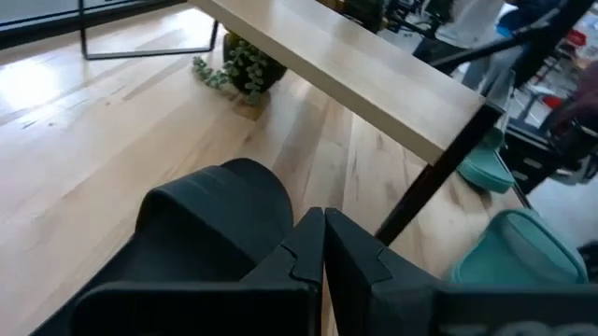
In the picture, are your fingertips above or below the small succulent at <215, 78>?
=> below
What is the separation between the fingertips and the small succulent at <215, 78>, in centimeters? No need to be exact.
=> 37 cm
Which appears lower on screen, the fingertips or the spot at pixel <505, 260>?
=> the spot at pixel <505, 260>
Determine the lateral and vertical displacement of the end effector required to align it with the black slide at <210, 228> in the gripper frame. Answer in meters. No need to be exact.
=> 0.07 m to the left, 0.04 m down
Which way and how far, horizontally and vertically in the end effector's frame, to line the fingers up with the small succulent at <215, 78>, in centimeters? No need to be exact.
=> 13 cm to the left, 3 cm up
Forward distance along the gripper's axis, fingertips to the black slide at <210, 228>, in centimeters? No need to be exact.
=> 6 cm
